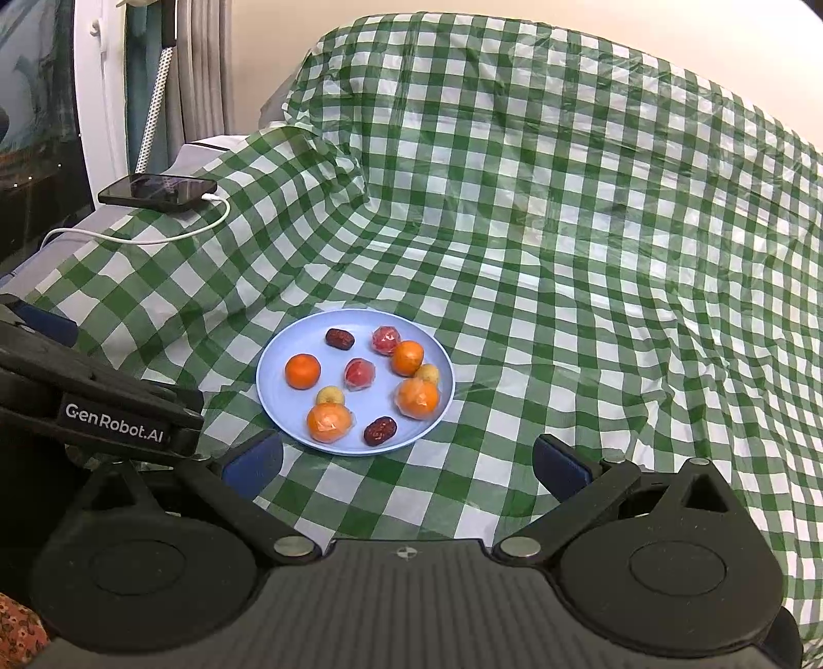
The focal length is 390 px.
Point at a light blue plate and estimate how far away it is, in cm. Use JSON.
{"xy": [278, 407], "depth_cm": 35.8}
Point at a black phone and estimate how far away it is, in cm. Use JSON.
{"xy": [157, 192], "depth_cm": 35.9}
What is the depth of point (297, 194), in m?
0.54
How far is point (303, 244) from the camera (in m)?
0.55
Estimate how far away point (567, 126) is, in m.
0.56
